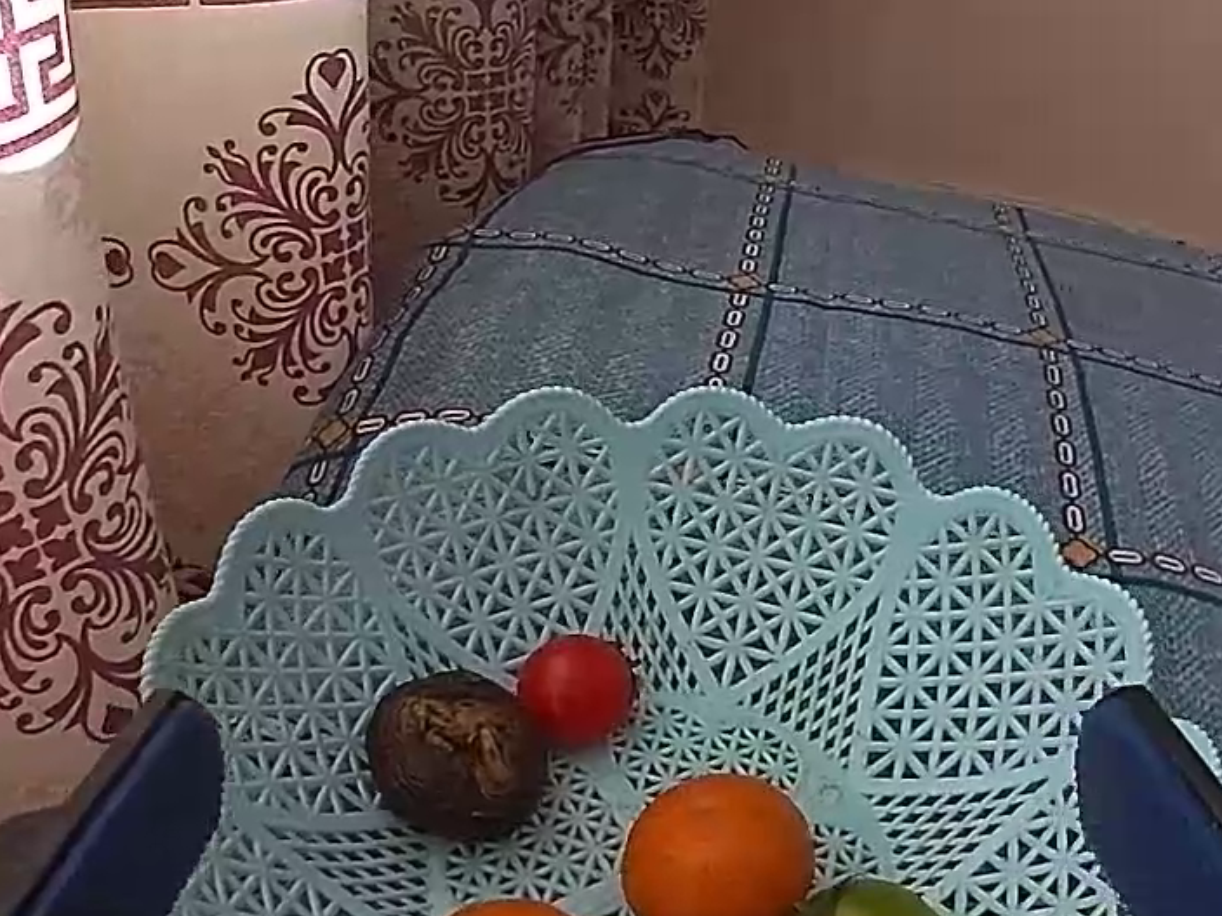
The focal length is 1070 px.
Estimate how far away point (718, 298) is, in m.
0.42
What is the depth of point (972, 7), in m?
1.05
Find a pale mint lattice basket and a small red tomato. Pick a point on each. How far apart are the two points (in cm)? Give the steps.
Pale mint lattice basket: at (889, 647), depth ≈ 25.9 cm
Small red tomato: at (579, 678), depth ≈ 24.0 cm
Gap in the image plane ≈ 7.6 cm
Depth gap = 25.9 − 24.0 = 1.9 cm
Distance = √(gap in the image plane² + depth gap²) = √(7.6² + 1.9²) = 7.8 cm
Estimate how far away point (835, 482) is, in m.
0.27
